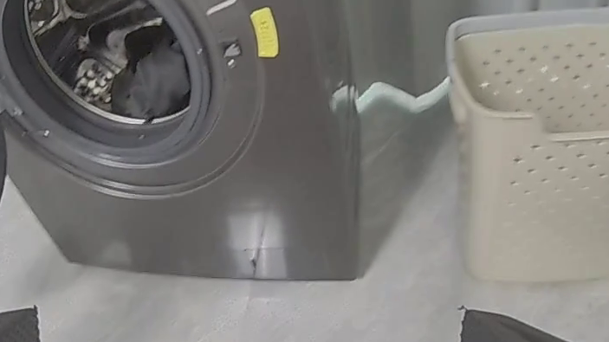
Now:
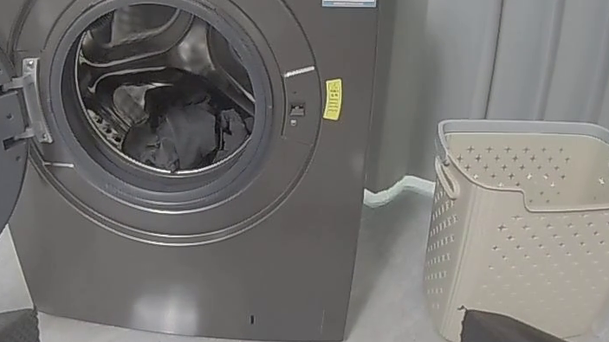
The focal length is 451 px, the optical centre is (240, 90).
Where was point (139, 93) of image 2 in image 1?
[120, 39]
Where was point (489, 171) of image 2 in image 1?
[525, 77]
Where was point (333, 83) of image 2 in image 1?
[261, 14]
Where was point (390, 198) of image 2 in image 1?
[432, 102]
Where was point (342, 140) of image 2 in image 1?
[291, 77]
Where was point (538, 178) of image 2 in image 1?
[589, 80]
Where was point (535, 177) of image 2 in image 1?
[585, 78]
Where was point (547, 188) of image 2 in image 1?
[602, 91]
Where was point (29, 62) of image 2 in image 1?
out of view
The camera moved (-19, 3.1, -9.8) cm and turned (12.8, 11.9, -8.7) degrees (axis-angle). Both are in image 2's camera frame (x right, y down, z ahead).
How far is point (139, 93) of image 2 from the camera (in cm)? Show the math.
In image 1: (120, 39)
Lens distortion: small
With the camera's turn undone = (120, 39) rotated by (-12.8, -11.9, 8.7) degrees = (15, 114)
Shift in x = 15 - 139 = -124 px
Pixels from centre = 15 - 240 = -225 px
Depth = (focal length · move right - pixels from centre · move ahead) / shift = (451 · (-19) - (-225) · (-9.8)) / (-124) = (-8569 - 2205) / (-124) = -10774 / (-124) = 86.9 cm
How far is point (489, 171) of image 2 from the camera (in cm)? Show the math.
In image 1: (525, 77)
Lens distortion: too large to triangulate
Depth by eye ≈ 82.6 cm
